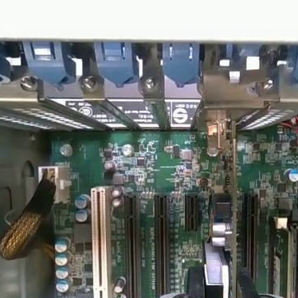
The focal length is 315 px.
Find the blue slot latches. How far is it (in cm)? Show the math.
Location: (179, 64)
Endpoints: (162, 64), (199, 64)
Size in pixels = 199 - 162 = 37 px
Real size ≈ 1.1 cm
Distance from the camera = focal length · real size / size in pixels = 315 · 1.1 / 37 = 9.4 cm
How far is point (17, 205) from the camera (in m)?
0.184
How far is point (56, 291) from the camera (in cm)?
21.5
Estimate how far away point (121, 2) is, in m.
0.063
